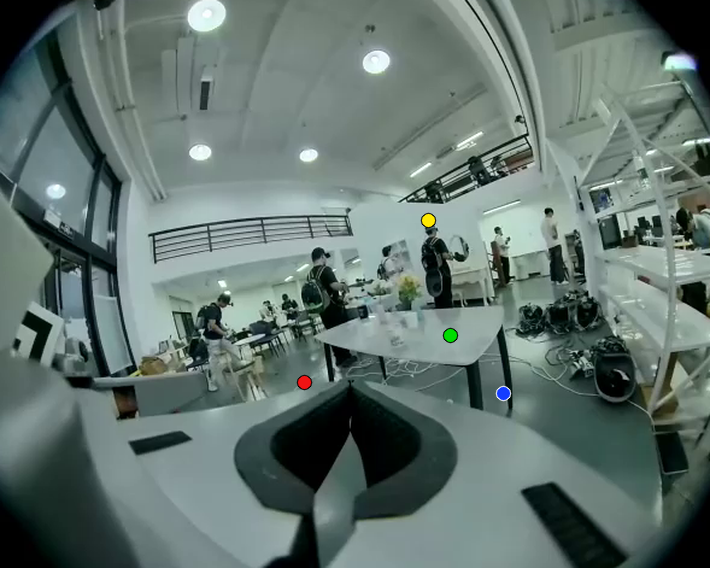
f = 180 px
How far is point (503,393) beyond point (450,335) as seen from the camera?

Estimated 0.34 metres.

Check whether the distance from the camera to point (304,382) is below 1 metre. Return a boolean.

False

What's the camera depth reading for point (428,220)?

4.23 metres from the camera.

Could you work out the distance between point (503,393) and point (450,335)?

Just about 1.04 metres.

